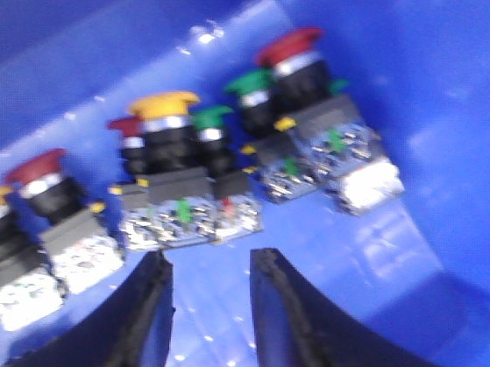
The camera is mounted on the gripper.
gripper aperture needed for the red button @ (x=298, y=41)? 1.1 centimetres
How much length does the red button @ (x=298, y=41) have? 3.8 centimetres
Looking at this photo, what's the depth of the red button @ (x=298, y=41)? 22.2 centimetres
